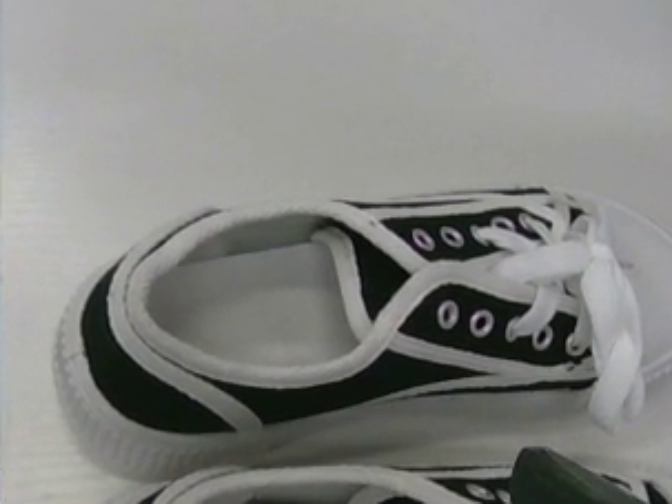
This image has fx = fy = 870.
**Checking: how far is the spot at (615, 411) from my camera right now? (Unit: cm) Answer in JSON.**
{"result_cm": 27.6}

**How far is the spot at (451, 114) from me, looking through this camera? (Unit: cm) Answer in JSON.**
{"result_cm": 39.6}

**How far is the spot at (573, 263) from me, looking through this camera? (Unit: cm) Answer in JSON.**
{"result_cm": 28.6}

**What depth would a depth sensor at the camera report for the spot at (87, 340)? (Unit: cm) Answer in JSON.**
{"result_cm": 26.1}

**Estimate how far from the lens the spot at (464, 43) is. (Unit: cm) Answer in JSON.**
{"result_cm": 41.4}

